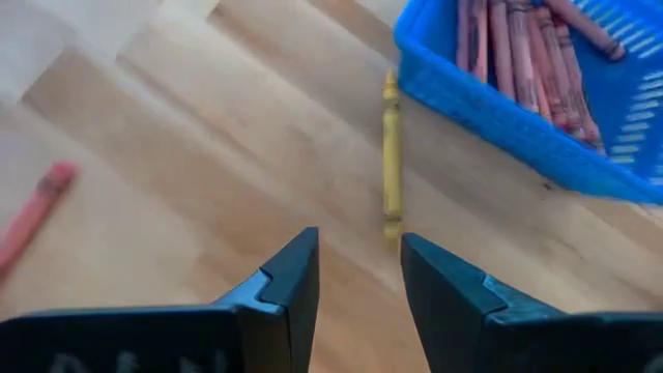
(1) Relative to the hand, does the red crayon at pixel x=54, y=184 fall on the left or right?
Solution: left
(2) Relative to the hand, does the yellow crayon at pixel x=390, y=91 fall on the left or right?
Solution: right
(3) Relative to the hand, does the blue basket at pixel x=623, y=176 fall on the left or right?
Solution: right
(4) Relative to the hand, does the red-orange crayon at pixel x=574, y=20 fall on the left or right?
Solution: right
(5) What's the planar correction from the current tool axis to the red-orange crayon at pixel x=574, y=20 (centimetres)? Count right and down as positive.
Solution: [12.3, -7.7]
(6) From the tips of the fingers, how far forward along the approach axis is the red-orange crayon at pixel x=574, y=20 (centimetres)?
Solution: 11.5
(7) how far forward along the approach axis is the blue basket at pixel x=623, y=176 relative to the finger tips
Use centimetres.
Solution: 4.0
